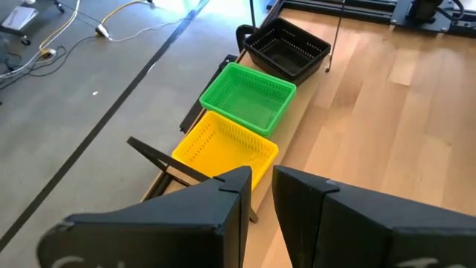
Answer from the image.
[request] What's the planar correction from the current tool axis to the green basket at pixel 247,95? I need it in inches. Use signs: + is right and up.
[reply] 0.2, -1.7
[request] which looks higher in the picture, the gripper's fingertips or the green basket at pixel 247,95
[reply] the green basket at pixel 247,95
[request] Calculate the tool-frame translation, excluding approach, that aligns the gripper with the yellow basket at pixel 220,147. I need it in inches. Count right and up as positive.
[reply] -2.0, -5.5
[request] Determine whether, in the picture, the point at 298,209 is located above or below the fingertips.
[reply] below
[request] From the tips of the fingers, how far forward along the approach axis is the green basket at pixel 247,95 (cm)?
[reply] 43.8
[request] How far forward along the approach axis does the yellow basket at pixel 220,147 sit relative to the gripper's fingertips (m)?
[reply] 0.370
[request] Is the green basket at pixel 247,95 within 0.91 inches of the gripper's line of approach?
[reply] no
